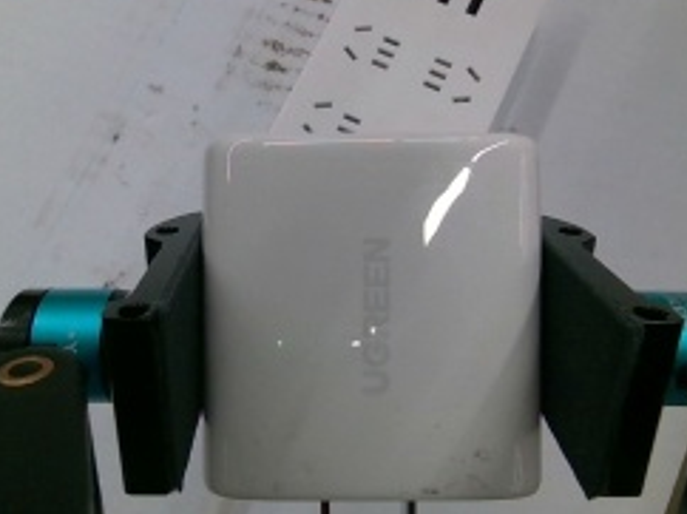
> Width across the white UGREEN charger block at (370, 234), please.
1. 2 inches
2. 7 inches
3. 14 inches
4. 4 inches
1
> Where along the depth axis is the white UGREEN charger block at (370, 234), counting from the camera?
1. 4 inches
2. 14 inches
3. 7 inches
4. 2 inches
1
